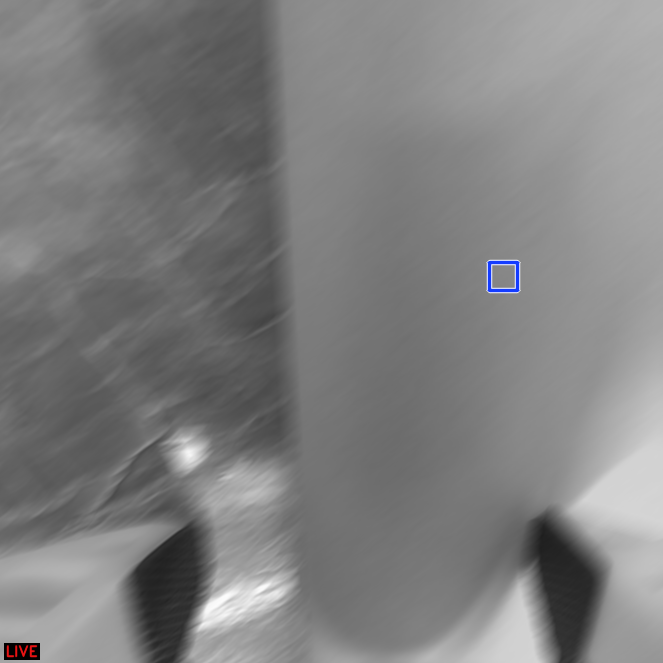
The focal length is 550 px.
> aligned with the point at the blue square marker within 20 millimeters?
No.
